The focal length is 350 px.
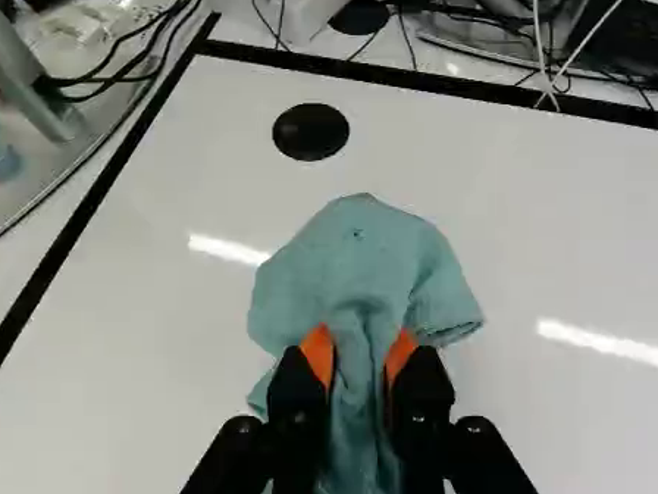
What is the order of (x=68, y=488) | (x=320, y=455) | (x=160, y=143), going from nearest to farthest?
(x=320, y=455) < (x=68, y=488) < (x=160, y=143)

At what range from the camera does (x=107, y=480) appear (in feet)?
0.825

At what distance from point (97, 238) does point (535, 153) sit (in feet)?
1.513

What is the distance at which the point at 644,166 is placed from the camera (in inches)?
14.46

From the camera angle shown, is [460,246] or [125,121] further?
[125,121]

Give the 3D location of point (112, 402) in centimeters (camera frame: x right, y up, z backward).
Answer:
(-17.0, -12.3, -27.8)

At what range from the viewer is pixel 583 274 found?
310mm

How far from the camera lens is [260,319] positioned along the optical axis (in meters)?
0.155

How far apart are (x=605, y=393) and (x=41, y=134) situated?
0.682 meters

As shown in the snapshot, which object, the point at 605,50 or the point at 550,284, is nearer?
the point at 550,284

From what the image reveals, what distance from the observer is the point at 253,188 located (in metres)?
0.377

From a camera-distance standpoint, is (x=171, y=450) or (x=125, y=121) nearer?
(x=171, y=450)

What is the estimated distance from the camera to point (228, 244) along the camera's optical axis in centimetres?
34.5

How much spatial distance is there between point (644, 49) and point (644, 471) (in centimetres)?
47.8

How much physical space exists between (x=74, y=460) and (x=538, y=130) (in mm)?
540

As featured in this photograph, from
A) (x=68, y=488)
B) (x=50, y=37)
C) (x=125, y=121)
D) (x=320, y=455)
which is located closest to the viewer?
(x=320, y=455)

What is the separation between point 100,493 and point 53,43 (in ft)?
2.083

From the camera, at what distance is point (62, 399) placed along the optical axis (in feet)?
0.922

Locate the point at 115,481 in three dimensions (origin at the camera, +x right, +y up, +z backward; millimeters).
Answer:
(-156, -171, -251)

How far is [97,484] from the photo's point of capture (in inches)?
9.84

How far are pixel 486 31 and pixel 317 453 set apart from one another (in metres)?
0.539

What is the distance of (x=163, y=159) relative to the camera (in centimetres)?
40.0

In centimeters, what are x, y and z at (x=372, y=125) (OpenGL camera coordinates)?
(5.1, 13.8, -41.4)
